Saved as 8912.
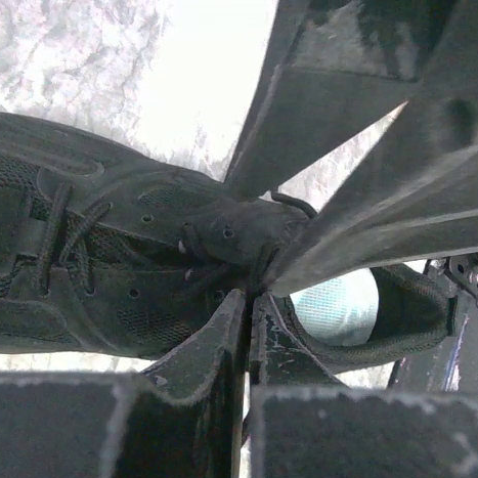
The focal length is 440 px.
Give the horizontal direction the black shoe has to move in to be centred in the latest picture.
right

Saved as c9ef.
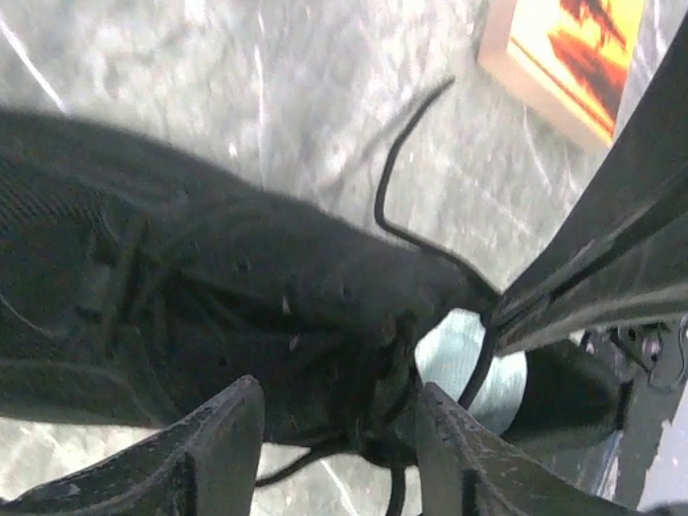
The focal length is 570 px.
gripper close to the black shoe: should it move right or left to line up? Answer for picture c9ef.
left

